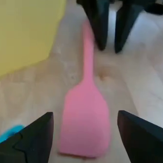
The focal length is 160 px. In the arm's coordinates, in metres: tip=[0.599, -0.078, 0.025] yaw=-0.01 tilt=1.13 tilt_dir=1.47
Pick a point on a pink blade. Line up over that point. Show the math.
Pink blade: at (84, 122)
Going straight down, the gripper lands at: (80, 126)
Gap right in the picture ≈ 0.003 m
Gap up in the picture ≈ 0.004 m
Picture right, in the arm's axes = (cos(yaw), sin(yaw)) = (cos(-0.01), sin(-0.01)) = (1.000, -0.010)
Picture up, in the arm's axes = (-sin(yaw), cos(yaw)) = (0.010, 1.000)
Move = gap right × picture right + gap up × picture up = 0.003 × (1.000, -0.010) + 0.004 × (0.010, 1.000) = (0.003, 0.004) m
Goal = tip + move = (0.599, -0.078) + (0.003, 0.004) = (0.602, -0.074) m
Distance to move = √(0.003² + 0.004²) = 0.005 m
Lined up already (within 0.02 m)? 0.005 < 0.02, so yes
